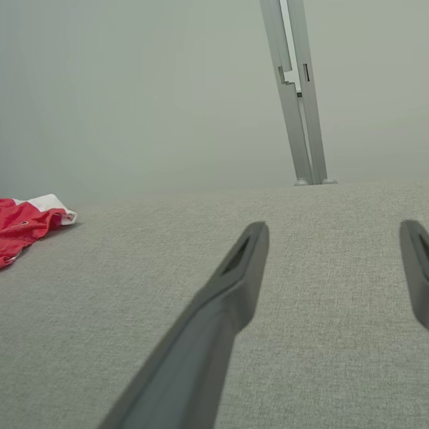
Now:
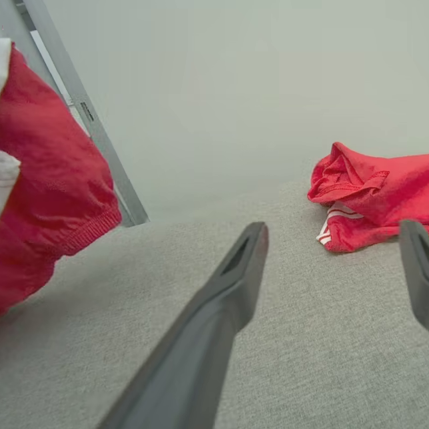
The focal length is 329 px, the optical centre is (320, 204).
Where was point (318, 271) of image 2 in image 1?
out of view
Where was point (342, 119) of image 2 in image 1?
out of view
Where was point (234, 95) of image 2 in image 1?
out of view
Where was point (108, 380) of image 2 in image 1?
[360, 319]
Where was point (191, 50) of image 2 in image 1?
[412, 24]
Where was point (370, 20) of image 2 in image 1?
out of view
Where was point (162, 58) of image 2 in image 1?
[383, 29]
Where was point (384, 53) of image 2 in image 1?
out of view
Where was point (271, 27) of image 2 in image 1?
out of view
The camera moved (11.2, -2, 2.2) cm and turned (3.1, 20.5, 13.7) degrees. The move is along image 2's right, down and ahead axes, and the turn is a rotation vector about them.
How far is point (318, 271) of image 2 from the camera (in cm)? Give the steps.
In image 1: out of view, so can't triangulate
Estimated depth ≈ 29.2 cm
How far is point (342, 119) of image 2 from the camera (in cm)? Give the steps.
In image 1: out of view, so can't triangulate
Estimated depth ≈ 76.0 cm
